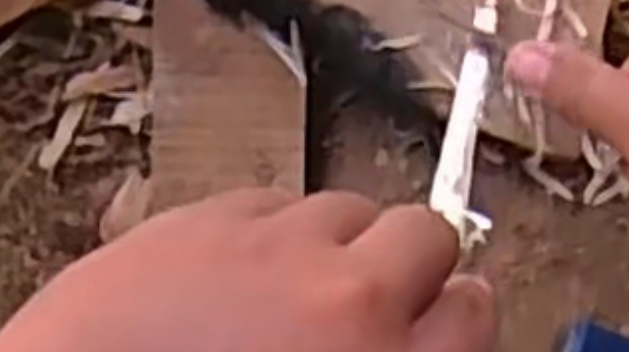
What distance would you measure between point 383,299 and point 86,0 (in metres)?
0.273

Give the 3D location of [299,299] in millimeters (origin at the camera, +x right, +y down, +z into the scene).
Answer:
(-3, 27, 306)

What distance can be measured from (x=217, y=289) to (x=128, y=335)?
0.072 ft

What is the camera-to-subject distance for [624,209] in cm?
54.6

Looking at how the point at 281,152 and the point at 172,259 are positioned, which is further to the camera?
the point at 281,152

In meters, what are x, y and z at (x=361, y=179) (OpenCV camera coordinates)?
(0.019, 0.002, 0.556)

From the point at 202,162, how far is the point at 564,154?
0.466 ft

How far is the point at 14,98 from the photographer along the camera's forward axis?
0.543 meters

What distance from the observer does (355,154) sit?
1.825ft

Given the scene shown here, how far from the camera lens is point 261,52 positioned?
53.4cm

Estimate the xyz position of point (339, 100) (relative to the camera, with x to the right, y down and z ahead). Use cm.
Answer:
(1.0, -3.0, 55.6)

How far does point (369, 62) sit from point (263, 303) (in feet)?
0.784

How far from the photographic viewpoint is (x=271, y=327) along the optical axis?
11.87 inches

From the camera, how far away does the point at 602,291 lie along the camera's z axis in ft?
1.788

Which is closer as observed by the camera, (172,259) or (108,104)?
(172,259)

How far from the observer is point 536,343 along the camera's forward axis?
547 mm

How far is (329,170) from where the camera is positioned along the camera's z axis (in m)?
0.555

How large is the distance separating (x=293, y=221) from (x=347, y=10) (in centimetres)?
21.1

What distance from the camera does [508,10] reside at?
0.529 metres

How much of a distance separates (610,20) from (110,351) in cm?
31.3
